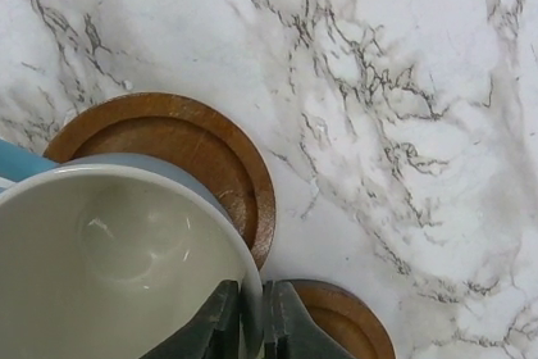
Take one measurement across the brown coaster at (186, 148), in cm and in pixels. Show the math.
True size ~ 9.3 cm
Edges: (86, 110), (275, 208)
Size in pixels = sqrt((275 - 86)**2 + (208 - 110)**2) = 213 px
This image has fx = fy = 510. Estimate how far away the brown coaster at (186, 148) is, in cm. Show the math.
Distance from the camera = focal length * true size / size in pixels = 510 * 9.3 / 213 = 22.3 cm
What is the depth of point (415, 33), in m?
0.242
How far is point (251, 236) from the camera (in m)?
0.239
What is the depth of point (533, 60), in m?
0.257
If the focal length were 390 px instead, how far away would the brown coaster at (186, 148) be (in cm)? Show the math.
Distance from the camera = focal length * true size / size in pixels = 390 * 9.3 / 213 = 17.0 cm
